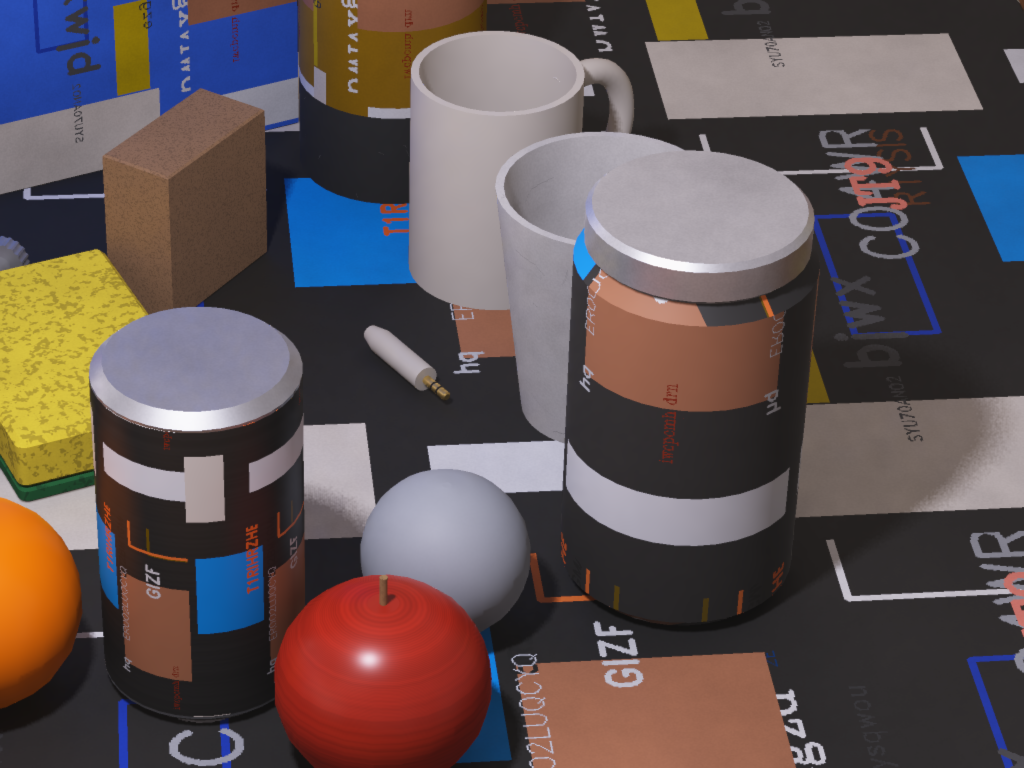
Operator: What's the distance to the box at (x=187, y=200) from the camera position?
1) 0.359 m
2) 0.658 m
3) 0.196 m
4) 1.208 m
Robot: 4) 1.208 m
Operator: Depth-wise, which is further back, the plug at (x=403, y=360) or the can at (x=198, y=507)?
1) the plug
2) the can
Robot: 1) the plug
Operator: Less than 2 m between the lens and the jar at (x=687, y=386)?
1) No
2) Yes
Robot: 2) Yes
Operator: How far into the scene is the spot at (x=482, y=216), counting from the camera?
1) 2.372 m
2) 1.219 m
Robot: 2) 1.219 m
Operator: How much distance separates the camera from the spot at (x=430, y=658)?
1) 0.557 m
2) 0.316 m
3) 0.981 m
4) 0.179 m
Robot: 3) 0.981 m
Operator: The spot at (x=14, y=452) — depth?
1) 4.753 m
2) 1.123 m
3) 2.310 m
Robot: 2) 1.123 m
Operator: Estimate the distance between the camera and the spot at (x=247, y=418).
1) 0.588 m
2) 2.674 m
3) 0.974 m
4) 1.614 m
Robot: 3) 0.974 m
